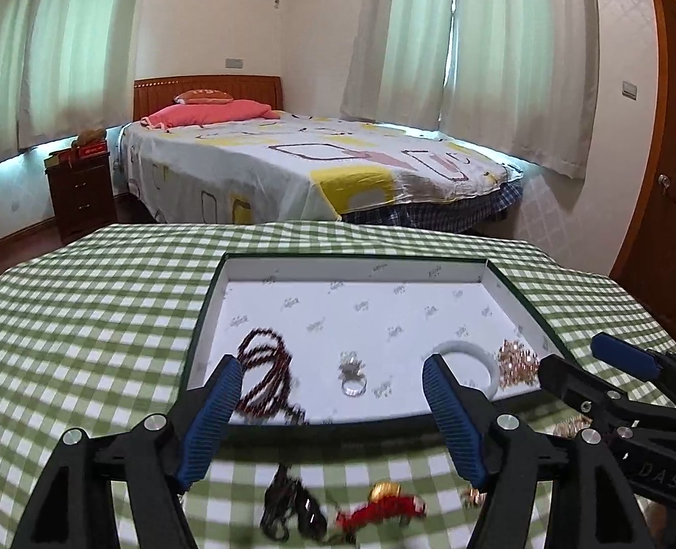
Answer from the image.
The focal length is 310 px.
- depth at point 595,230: 1.247 meters
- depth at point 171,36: 1.622 meters
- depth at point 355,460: 0.179 meters
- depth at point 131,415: 0.177 meters
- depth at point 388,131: 1.670 meters
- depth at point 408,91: 1.665 meters
